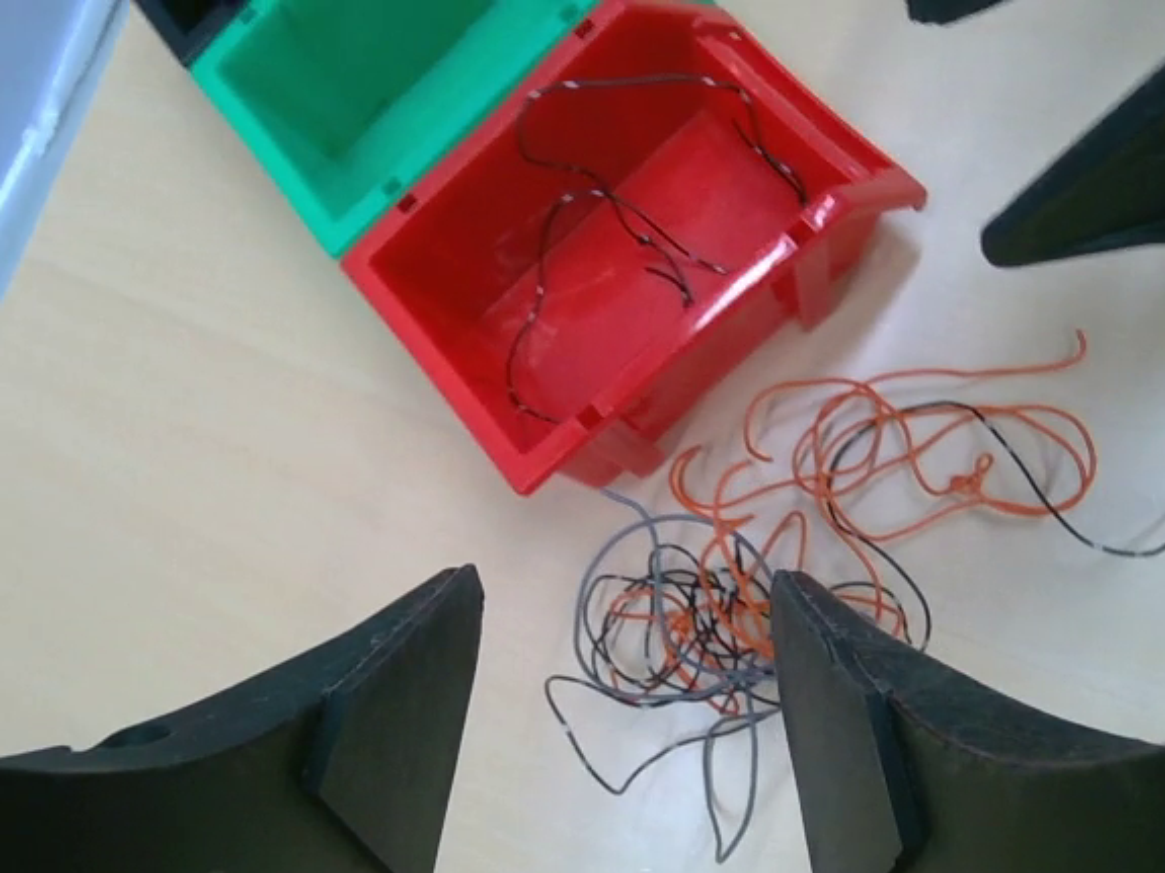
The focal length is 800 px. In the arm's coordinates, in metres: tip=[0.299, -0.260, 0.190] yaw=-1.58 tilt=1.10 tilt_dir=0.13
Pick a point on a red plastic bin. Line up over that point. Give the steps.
Red plastic bin: pixel (677, 146)
Where the gripper would land: (758, 616)
Gap right in the image ≈ -0.026 m
Gap up in the image ≈ 0.203 m
Image right, in the arm's axes = (cos(yaw), sin(yaw)) = (cos(-1.58), sin(-1.58)) = (-0.009, -1.000)
Image up, in the arm's axes = (-sin(yaw), cos(yaw)) = (1.000, -0.009)
Move = gap right × image right + gap up × image up = -0.026 × (-0.009, -1.000) + 0.203 × (1.000, -0.009) = (0.203, 0.024) m
Goal = tip + move = (0.299, -0.260) + (0.203, 0.024) = (0.502, -0.236) m
Length of the move = √(0.203² + 0.024²) = 0.204 m
Lined up before the move (within 0.02 m)? 0.204 ≥ 0.02, so no
